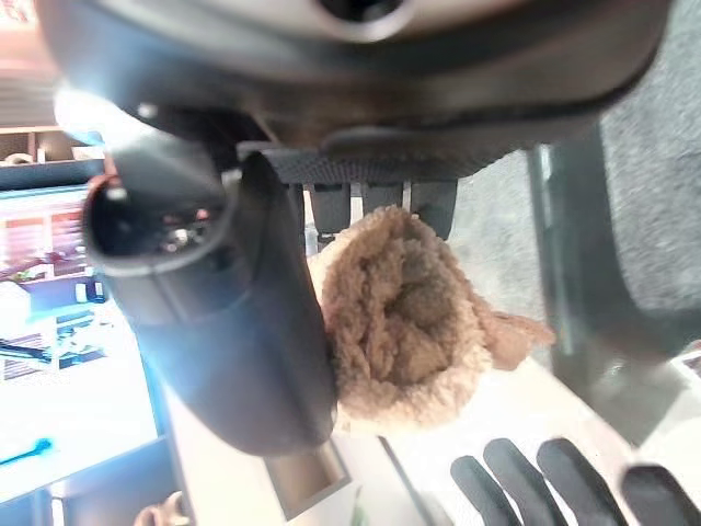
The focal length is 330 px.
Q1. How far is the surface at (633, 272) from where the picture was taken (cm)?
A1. 28.8 cm

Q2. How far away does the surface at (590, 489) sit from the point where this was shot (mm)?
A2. 123 mm

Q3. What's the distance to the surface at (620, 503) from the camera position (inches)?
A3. 4.9 in

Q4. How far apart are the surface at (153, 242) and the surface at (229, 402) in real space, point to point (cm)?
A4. 3.9 cm

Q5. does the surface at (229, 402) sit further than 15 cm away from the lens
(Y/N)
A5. N

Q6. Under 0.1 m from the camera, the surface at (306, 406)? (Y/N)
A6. Y

